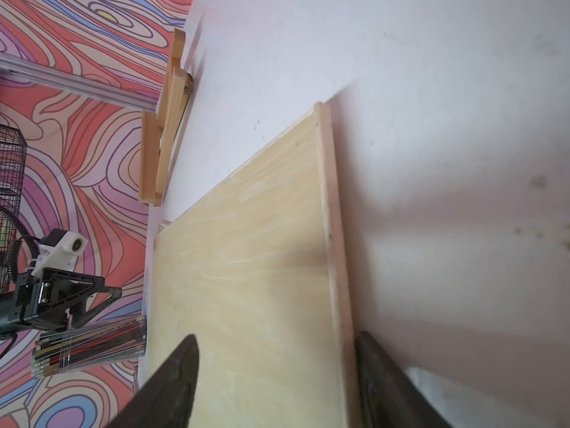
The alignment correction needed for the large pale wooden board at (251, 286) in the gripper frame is 1.8 cm to the left and 2.0 cm down.
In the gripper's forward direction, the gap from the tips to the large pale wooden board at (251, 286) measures 5.2 cm.
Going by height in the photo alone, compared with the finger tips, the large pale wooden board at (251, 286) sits higher.
